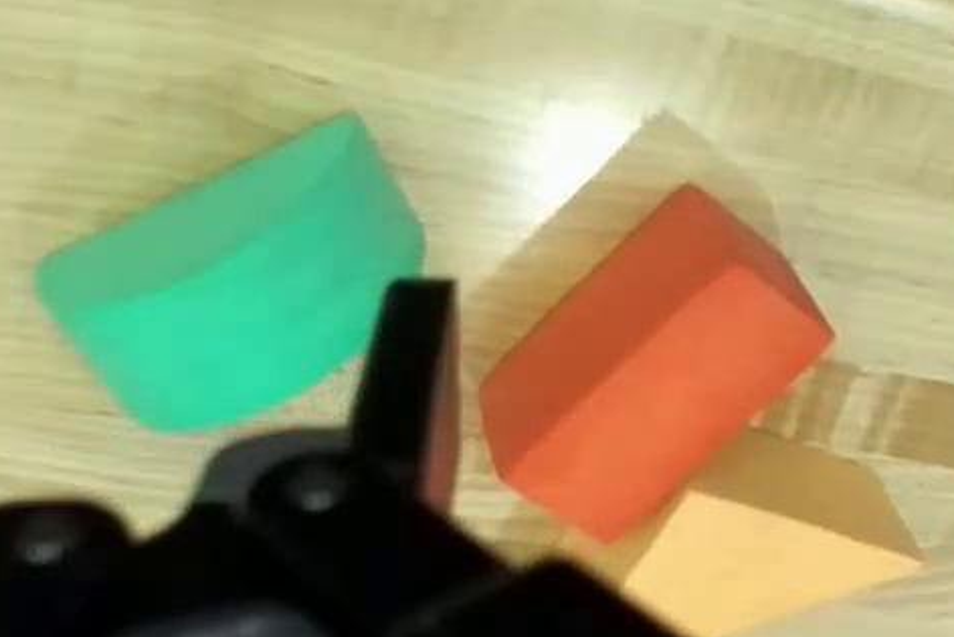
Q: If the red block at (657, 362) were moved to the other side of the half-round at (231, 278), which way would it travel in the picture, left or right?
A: left
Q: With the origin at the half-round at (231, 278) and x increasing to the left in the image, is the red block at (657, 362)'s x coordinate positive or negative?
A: negative
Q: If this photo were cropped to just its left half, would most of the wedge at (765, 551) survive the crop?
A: no
